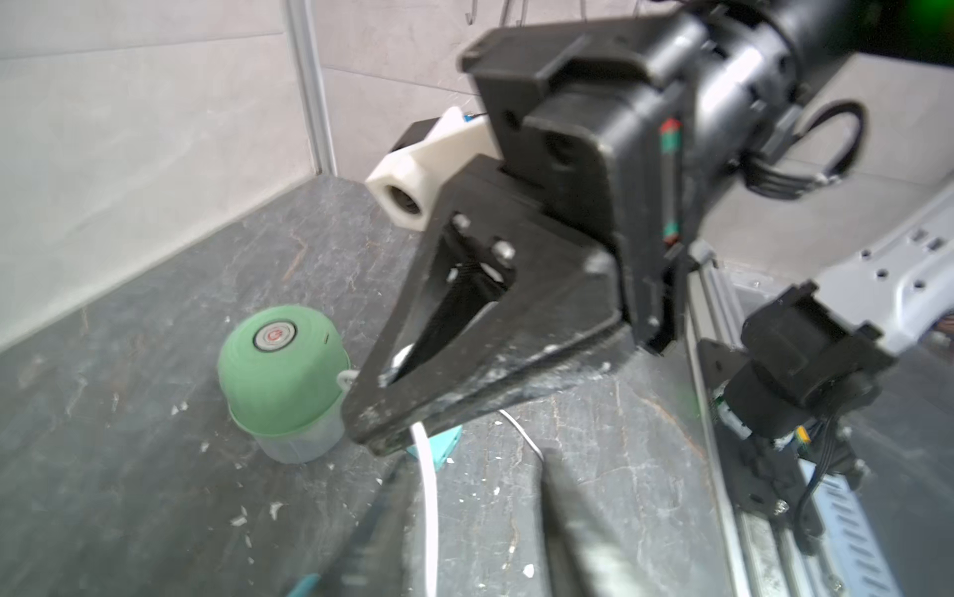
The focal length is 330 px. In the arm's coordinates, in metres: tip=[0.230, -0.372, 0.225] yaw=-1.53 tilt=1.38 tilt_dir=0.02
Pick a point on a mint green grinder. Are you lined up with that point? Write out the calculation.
Mint green grinder: pixel (278, 372)
Going straight down, the gripper lands: below the picture
Error right in the picture ≈ -0.130 m
Error up in the picture ≈ 0.104 m
Picture right, in the arm's axes = (cos(yaw), sin(yaw)) = (cos(-1.53), sin(-1.53)) = (0.041, -0.999)
Picture up, in the arm's axes = (-sin(yaw), cos(yaw)) = (0.999, 0.041)
Move = error right · picture right + error up · picture up = -0.130 · (0.041, -0.999) + 0.104 · (0.999, 0.041) = (0.099, 0.134) m
New position = tip + move = (0.230, -0.372) + (0.099, 0.134) = (0.329, -0.238) m
Distance to move = √(0.099² + 0.134²) = 0.167 m
Lined up (within 0.02 m)? 0.167 ≥ 0.02, so no
